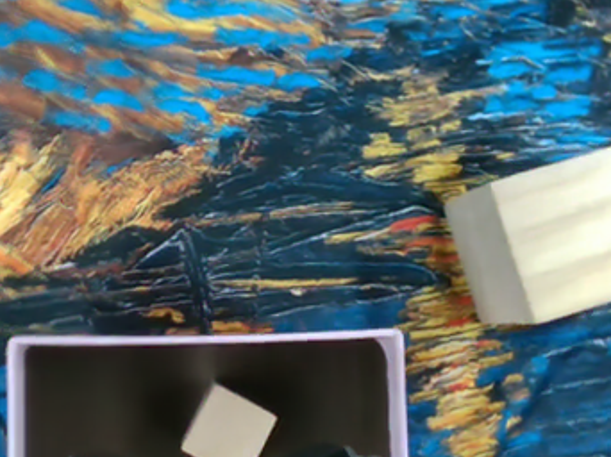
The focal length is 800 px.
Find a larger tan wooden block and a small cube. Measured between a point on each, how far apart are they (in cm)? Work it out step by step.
Larger tan wooden block: pixel (561, 252), depth ≈ 32.3 cm
Small cube: pixel (225, 440), depth ≈ 33.6 cm
Offset in the image plane ≈ 15.5 cm
Depth offset = 33.6 - 32.3 = 1.3 cm
Straight-line distance = √(offset in the image plane² + depth offset²) = √(15.5² + 1.3²) = 15.6 cm
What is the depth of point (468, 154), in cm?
38.1
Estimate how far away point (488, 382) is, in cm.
36.9
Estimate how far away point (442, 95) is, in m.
0.383
